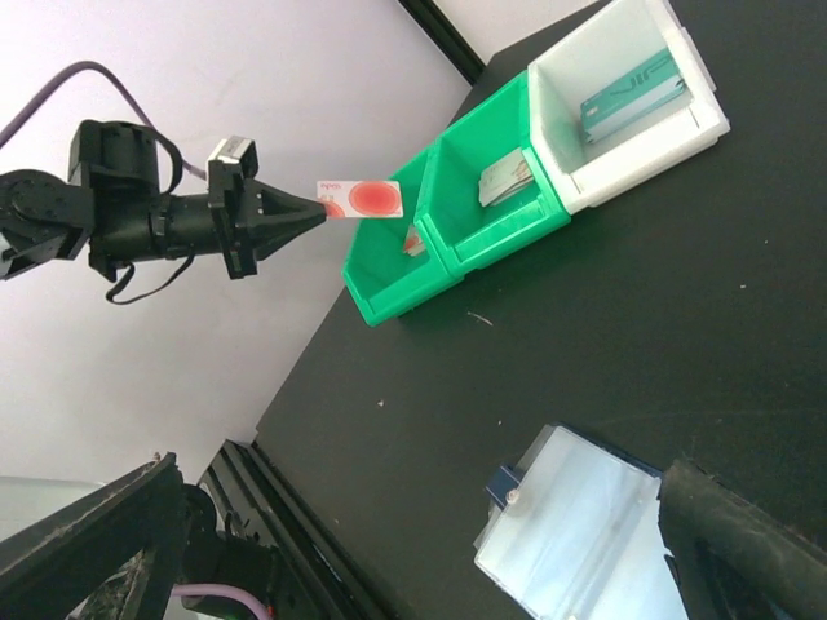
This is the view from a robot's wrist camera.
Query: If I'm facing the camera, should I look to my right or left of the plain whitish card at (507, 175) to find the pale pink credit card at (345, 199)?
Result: right
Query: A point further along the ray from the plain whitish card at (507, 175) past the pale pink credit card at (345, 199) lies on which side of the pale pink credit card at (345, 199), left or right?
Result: left
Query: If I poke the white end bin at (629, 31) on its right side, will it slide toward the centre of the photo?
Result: yes
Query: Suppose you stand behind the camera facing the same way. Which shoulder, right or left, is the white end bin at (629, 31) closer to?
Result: right
